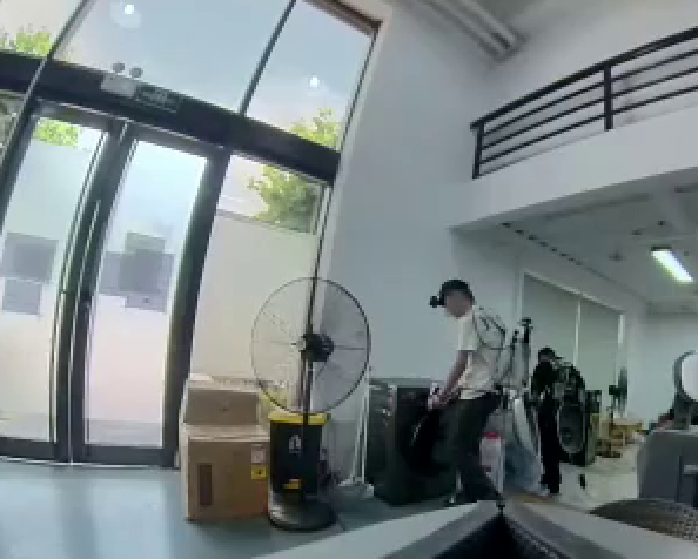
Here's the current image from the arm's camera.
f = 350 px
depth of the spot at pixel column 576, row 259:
4.3 m
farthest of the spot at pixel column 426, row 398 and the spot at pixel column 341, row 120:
the spot at pixel column 341, row 120
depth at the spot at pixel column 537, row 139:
3.0 m
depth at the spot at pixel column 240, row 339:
3.0 m
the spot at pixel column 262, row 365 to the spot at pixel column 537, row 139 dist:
3.0 m
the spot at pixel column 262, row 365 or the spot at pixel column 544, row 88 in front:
the spot at pixel column 262, row 365
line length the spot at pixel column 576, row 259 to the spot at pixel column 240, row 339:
4.3 m
